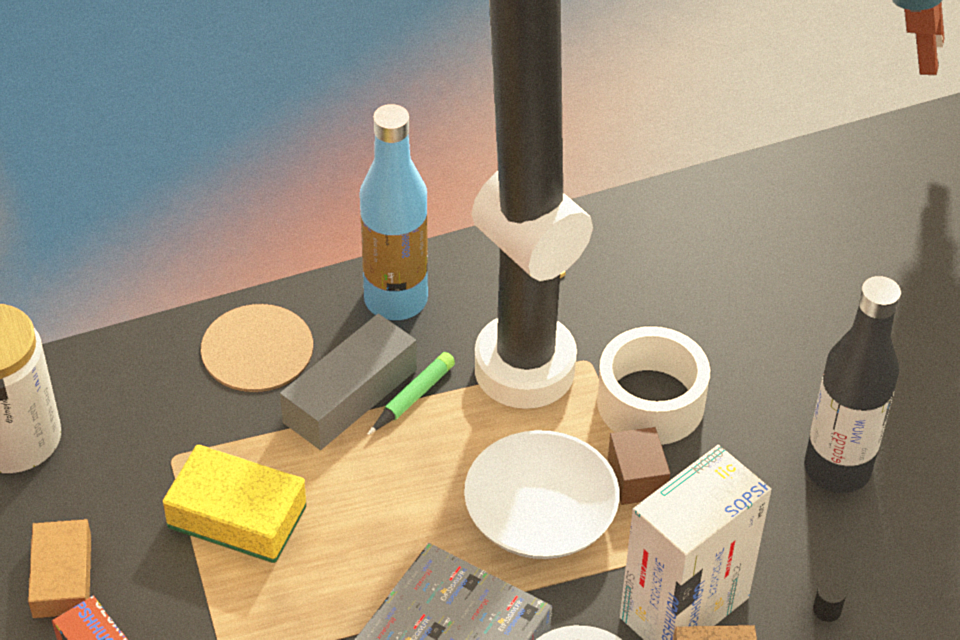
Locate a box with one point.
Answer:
(59,567)

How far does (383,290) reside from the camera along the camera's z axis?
1842 millimetres

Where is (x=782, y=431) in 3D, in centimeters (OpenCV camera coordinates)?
(27.0, 10.0, 179.0)

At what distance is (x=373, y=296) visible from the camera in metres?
1.86

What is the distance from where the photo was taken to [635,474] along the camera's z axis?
1709mm

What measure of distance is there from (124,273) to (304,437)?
1.36 m

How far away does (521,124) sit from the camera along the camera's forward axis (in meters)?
1.55

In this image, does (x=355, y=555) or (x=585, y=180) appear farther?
(x=585, y=180)

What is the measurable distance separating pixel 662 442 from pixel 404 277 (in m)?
0.28

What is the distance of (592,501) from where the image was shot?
1723 mm

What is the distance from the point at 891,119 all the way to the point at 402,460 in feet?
2.17

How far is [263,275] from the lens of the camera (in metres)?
3.07

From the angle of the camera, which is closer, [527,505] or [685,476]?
[685,476]

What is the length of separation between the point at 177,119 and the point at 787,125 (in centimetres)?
100.4

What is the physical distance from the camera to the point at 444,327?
6.120ft

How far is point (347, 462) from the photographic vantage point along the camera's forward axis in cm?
175.9

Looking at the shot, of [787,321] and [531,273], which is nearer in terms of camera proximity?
[531,273]

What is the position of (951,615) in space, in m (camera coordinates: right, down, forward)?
(0.392, 0.245, 1.665)
